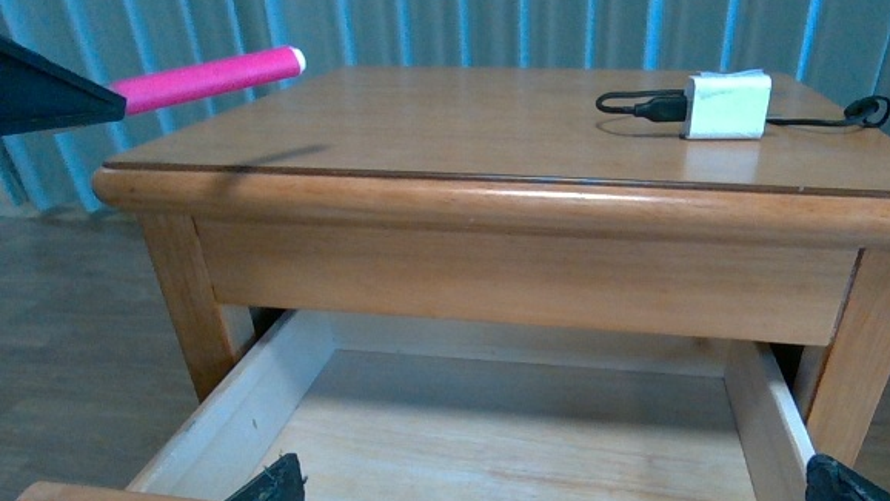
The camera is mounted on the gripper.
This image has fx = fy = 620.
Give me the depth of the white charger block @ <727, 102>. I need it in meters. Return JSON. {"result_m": 0.354}
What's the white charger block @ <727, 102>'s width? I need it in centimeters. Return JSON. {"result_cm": 4.6}
